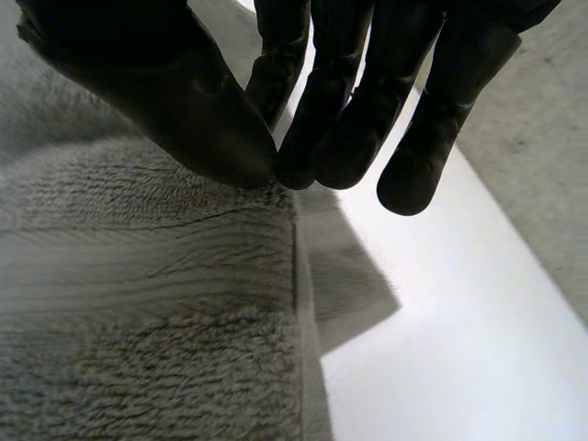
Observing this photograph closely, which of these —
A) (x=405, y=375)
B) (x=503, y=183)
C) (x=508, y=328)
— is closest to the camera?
(x=405, y=375)

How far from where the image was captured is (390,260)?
0.35 meters

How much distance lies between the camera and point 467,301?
1.240ft

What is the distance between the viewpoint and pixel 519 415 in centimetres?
32.1

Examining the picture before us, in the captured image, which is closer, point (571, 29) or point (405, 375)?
point (405, 375)

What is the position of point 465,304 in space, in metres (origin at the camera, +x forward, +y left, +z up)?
(0.374, -0.181, -0.090)

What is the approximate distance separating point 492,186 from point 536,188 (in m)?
0.06

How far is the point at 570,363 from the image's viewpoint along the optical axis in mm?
428

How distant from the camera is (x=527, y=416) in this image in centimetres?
32.8

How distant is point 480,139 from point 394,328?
42.7 cm

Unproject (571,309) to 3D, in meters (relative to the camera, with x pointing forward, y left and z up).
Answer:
(0.522, -0.410, -0.134)

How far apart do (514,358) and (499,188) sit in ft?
1.00

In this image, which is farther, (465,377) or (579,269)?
(579,269)

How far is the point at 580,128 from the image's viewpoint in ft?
1.62

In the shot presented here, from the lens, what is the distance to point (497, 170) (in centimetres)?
57.8

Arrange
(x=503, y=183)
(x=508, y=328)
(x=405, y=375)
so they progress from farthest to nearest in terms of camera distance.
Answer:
(x=503, y=183), (x=508, y=328), (x=405, y=375)

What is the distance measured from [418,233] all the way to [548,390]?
0.21 metres

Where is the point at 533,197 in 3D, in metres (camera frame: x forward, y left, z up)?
(0.546, -0.369, 0.031)

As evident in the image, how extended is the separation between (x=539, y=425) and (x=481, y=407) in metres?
0.08

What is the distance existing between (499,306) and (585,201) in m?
0.23

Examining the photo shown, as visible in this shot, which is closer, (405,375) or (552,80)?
(405,375)

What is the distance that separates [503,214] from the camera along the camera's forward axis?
0.57 meters

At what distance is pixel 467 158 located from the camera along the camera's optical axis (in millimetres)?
608
